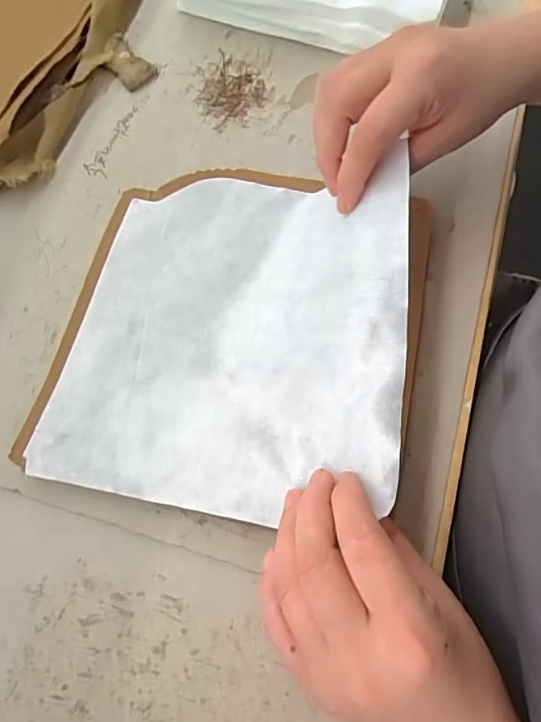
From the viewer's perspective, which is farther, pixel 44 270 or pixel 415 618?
pixel 44 270

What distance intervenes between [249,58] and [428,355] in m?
0.278

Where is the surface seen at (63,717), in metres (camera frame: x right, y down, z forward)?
(-0.106, 0.183, 0.239)

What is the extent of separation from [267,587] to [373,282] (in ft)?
0.546

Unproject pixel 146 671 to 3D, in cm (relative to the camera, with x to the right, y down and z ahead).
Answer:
(-6.5, 16.4, 24.5)

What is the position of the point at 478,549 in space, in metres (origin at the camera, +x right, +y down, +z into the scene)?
(0.112, 0.101, 0.248)

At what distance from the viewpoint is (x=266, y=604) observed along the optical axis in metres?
0.220

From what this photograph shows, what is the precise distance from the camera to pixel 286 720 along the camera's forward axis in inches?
9.33

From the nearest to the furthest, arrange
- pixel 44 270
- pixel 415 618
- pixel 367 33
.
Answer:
1. pixel 415 618
2. pixel 44 270
3. pixel 367 33

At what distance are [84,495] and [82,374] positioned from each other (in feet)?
0.242

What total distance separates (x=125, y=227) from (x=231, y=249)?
0.076 m

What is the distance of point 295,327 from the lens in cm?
28.4

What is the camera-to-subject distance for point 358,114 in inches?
10.16

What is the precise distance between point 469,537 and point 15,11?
573mm

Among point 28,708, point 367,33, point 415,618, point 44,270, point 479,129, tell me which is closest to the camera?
point 415,618

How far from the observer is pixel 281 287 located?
30.4 cm

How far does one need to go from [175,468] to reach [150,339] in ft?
0.285

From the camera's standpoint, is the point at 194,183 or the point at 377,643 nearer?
the point at 377,643

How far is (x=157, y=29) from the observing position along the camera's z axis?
386mm

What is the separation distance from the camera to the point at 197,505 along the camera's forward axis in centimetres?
25.4

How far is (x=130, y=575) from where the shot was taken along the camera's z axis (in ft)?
0.850

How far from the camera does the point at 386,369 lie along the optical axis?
244 mm

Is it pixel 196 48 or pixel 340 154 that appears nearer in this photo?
pixel 340 154
